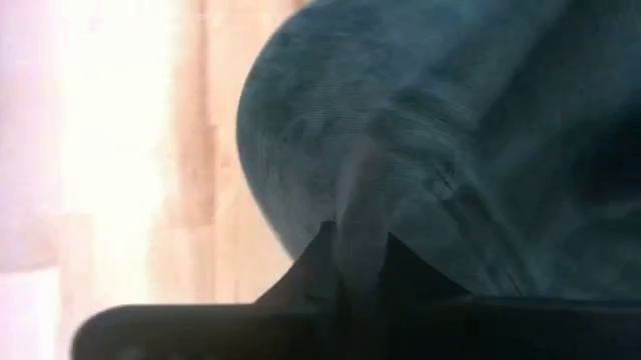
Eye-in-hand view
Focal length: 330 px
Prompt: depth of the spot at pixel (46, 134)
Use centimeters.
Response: 20

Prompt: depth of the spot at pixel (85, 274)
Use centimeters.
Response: 20

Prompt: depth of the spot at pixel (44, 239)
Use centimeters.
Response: 19

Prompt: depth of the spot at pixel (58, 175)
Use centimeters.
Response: 20

